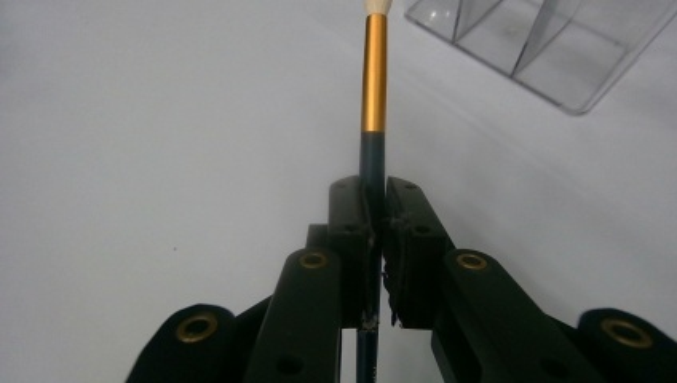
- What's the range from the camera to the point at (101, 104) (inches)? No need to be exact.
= 9
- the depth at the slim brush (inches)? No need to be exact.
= 4
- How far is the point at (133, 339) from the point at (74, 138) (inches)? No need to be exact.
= 6
